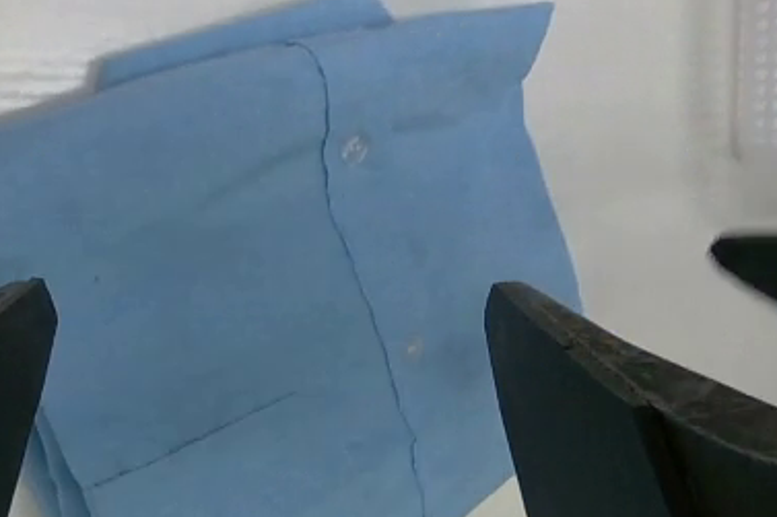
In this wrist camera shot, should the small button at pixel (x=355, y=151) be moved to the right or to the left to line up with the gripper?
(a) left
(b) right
a
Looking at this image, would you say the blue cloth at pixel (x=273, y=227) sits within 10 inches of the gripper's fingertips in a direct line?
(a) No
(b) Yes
b
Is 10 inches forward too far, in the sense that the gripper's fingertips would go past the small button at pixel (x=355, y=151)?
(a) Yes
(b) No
a
